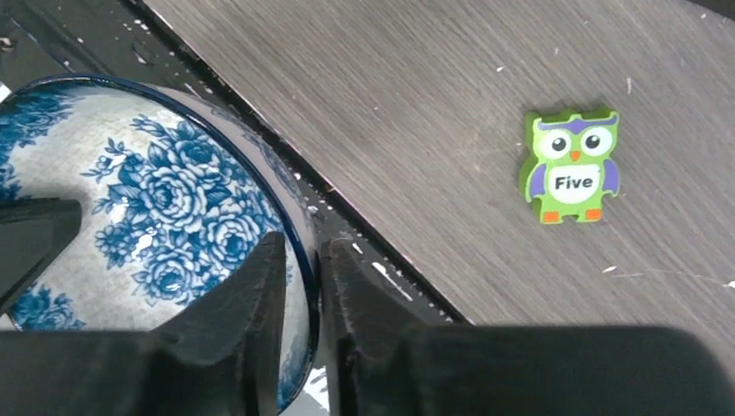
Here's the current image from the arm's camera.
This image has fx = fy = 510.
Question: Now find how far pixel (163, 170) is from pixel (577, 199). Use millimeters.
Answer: 254mm

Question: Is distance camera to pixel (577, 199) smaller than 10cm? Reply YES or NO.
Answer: NO

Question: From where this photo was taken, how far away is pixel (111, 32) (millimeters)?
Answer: 306mm

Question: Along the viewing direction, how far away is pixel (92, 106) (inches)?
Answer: 5.9in

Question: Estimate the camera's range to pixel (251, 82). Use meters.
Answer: 0.319m

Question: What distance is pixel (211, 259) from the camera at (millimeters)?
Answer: 180mm

